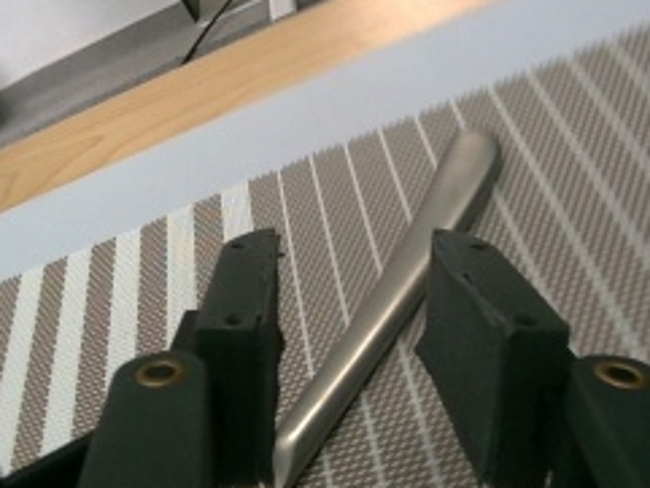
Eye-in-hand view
camera to the silver utensil handle at (395, 308) distance pls
(in centimetres)
It may not be in the frame, in which case answer unknown.
16 centimeters
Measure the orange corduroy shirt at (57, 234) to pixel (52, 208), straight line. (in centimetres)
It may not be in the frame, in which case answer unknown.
unknown
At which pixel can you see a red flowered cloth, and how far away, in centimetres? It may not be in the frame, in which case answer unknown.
unknown
